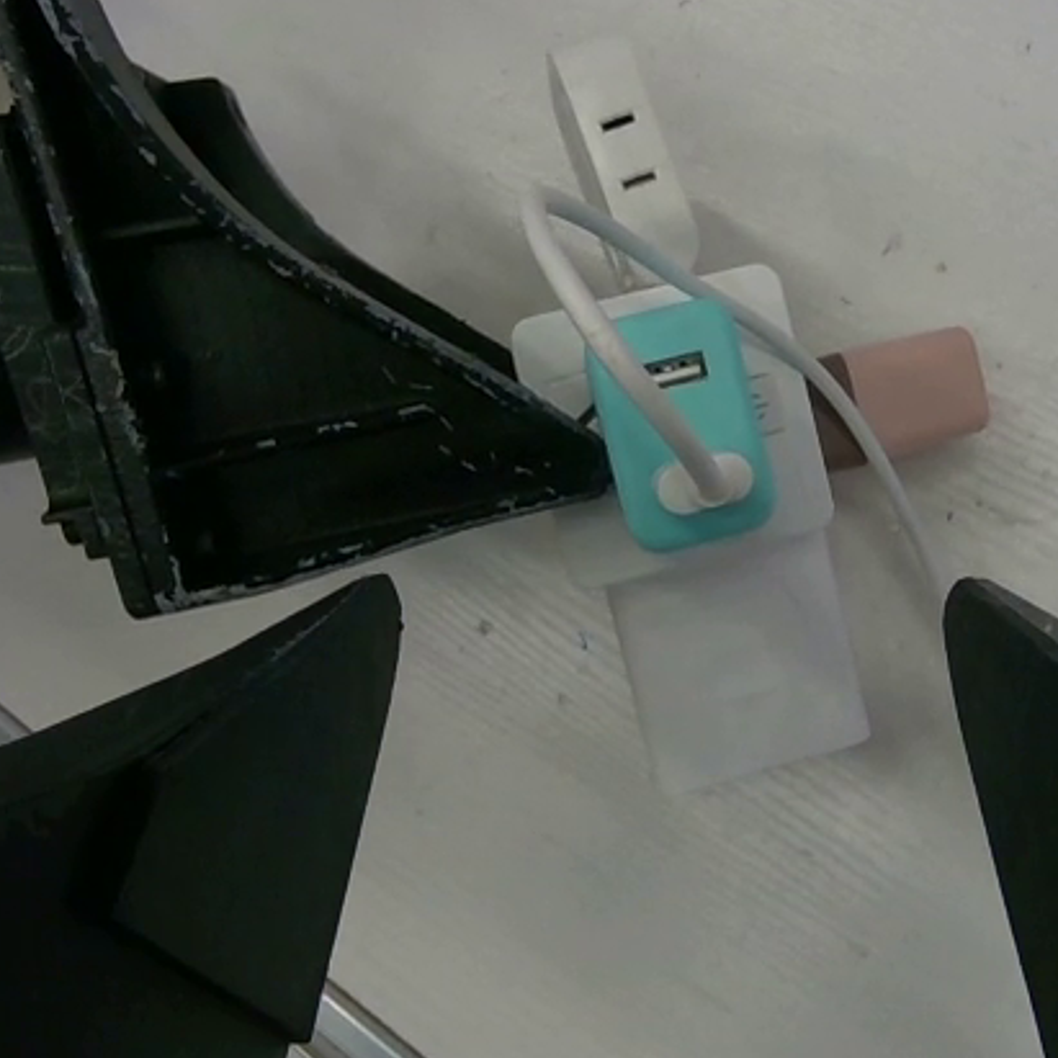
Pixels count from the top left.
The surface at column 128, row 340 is 15 cm above the work surface.
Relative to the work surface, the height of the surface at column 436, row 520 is 11 cm.
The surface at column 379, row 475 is 12 cm above the work surface.
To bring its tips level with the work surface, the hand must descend 13 cm.
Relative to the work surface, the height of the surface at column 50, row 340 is 16 cm.
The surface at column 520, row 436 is 11 cm above the work surface.
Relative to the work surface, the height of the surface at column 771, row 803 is 0 cm.
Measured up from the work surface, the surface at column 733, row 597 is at 6 cm.
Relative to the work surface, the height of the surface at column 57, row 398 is 15 cm.
